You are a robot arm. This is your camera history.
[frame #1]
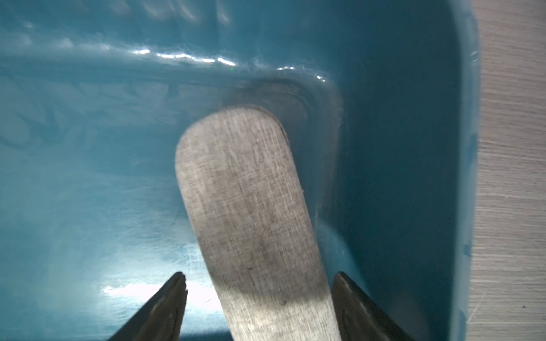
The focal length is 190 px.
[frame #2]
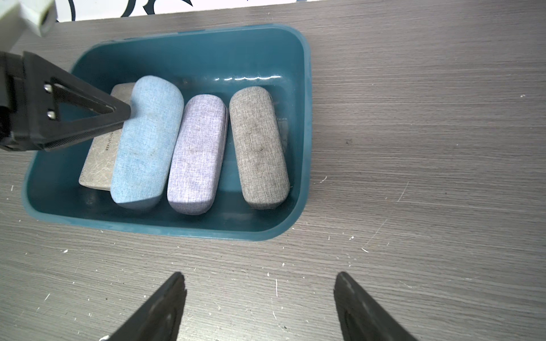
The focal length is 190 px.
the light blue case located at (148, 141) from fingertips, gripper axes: Left: 6 inches, up: 1 inch and forward: 6 inches
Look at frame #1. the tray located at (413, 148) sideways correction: Right: 2 inches
